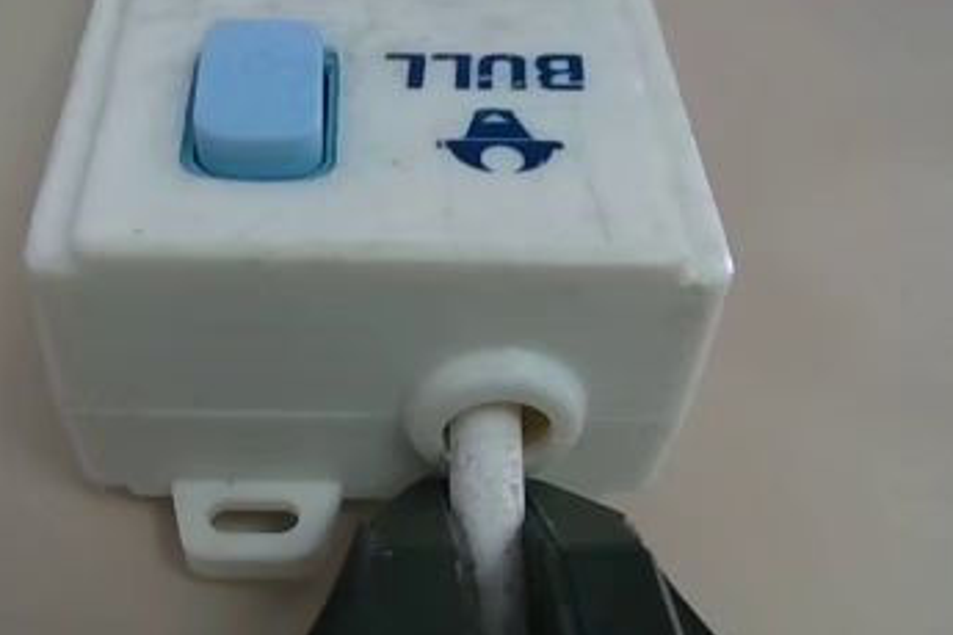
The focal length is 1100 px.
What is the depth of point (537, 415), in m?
0.10
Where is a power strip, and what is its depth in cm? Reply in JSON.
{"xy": [374, 180], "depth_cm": 9.4}
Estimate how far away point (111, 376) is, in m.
0.10
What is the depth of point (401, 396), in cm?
10.0
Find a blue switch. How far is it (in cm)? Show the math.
Pixel: (261, 98)
Edges: (189, 100), (332, 100)
Size in the image = 332 - 189 = 143 px
True size ≈ 1.2 cm
Depth = focal length × true size / size in the image = 1100 × 1.2 / 143 = 9.2 cm
